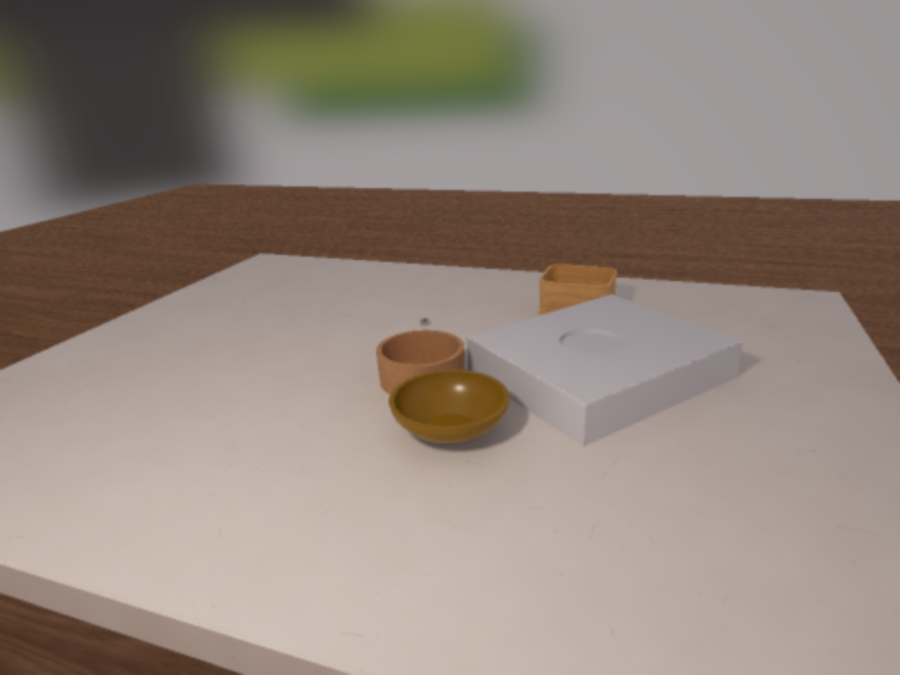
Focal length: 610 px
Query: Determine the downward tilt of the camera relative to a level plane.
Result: around 24 deg
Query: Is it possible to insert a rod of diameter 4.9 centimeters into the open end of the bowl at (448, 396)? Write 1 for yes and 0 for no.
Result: 1
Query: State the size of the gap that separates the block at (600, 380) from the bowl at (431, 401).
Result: around 2.1 centimeters
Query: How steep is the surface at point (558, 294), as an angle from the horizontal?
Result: around 90 deg
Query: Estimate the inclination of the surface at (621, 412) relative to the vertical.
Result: around 0 deg
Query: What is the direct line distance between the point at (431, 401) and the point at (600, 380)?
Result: around 13.1 centimeters
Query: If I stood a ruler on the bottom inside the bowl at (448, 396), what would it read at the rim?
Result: around 2.6 centimeters
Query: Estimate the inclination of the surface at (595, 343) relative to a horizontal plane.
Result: around 1 deg
